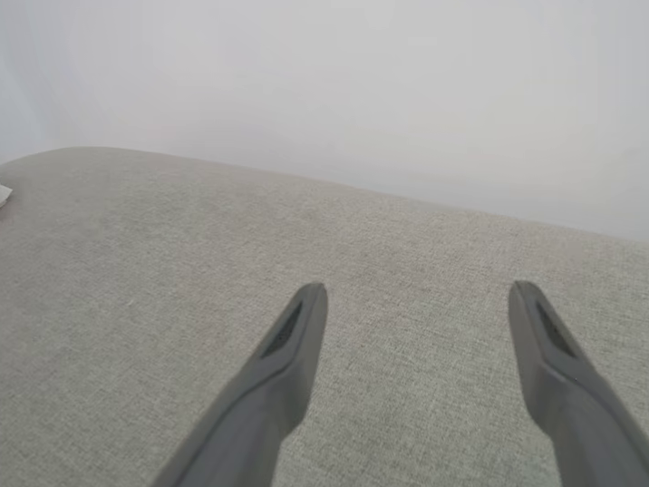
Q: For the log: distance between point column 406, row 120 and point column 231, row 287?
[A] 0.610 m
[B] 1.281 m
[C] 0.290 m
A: [C] 0.290 m
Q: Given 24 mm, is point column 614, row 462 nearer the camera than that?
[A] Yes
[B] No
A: [B] No
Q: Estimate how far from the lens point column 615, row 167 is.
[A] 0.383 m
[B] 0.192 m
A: [A] 0.383 m
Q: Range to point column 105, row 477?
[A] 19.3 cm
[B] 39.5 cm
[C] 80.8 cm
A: [A] 19.3 cm
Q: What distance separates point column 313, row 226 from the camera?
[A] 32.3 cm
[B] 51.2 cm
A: [A] 32.3 cm
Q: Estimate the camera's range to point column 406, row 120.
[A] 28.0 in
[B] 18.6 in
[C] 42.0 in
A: [B] 18.6 in
